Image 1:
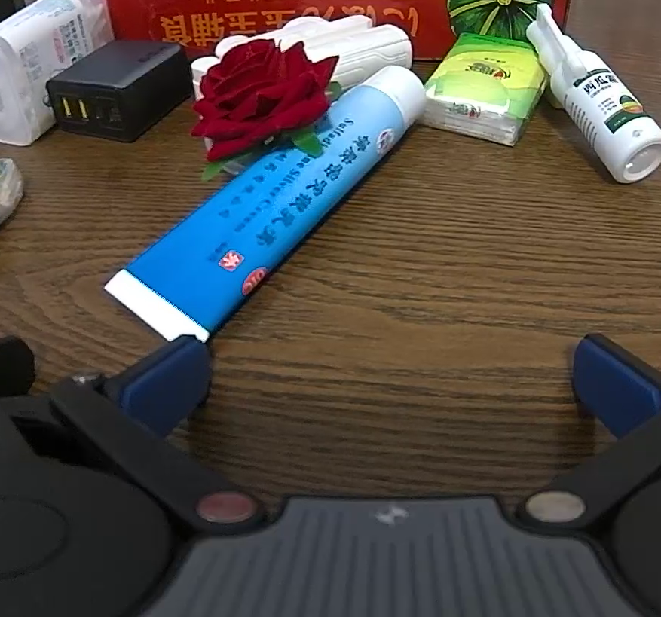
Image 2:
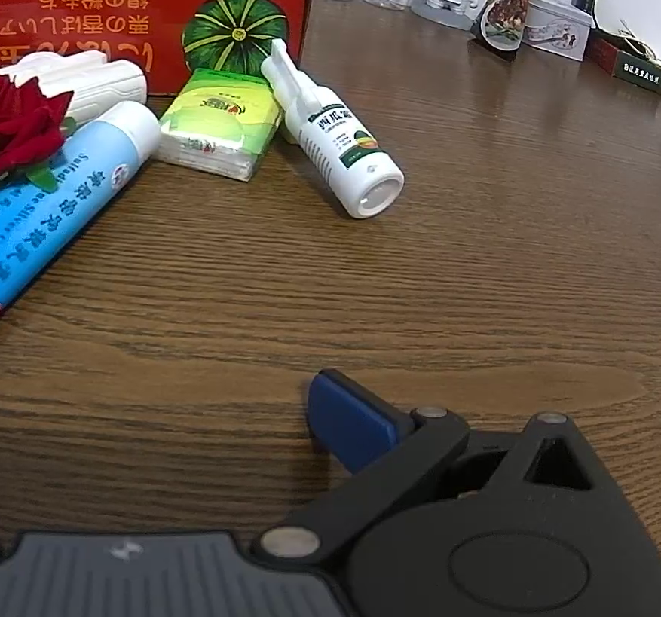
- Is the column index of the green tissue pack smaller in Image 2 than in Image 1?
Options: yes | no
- yes
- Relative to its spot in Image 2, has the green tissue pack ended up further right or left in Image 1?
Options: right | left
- right
